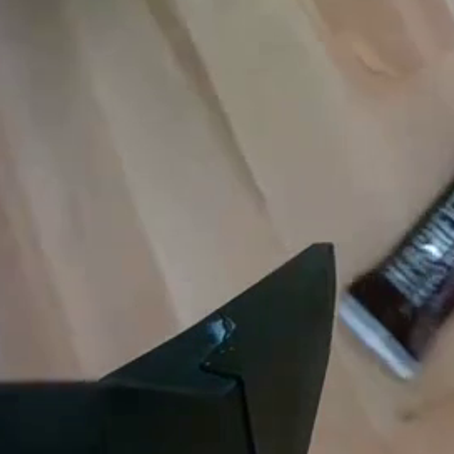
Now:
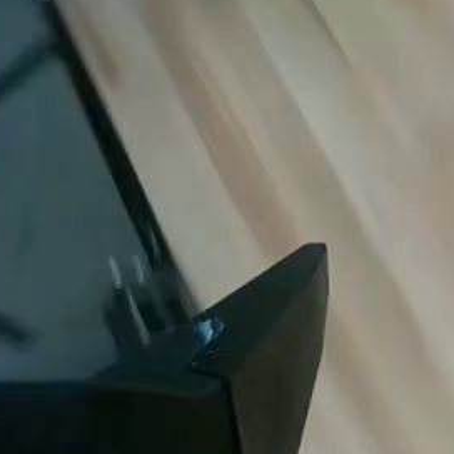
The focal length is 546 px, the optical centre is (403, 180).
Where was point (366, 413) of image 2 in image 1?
out of view
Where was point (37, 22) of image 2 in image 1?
out of view
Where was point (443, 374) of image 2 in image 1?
out of view
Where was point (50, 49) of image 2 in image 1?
out of view
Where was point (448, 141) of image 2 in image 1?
[431, 386]
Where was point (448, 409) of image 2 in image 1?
out of view
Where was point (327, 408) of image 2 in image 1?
out of view
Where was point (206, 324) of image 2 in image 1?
on the gripper
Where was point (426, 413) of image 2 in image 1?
out of view
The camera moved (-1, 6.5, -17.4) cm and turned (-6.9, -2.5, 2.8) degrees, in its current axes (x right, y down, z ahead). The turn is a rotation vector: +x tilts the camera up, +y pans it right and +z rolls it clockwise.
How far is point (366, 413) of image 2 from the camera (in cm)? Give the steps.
Match in image 1: out of view, so can't triangulate
Estimated depth ~ 34.1 cm
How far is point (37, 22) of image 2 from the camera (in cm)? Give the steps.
Match in image 1: out of view, so can't triangulate
Estimated depth ~ 46.3 cm
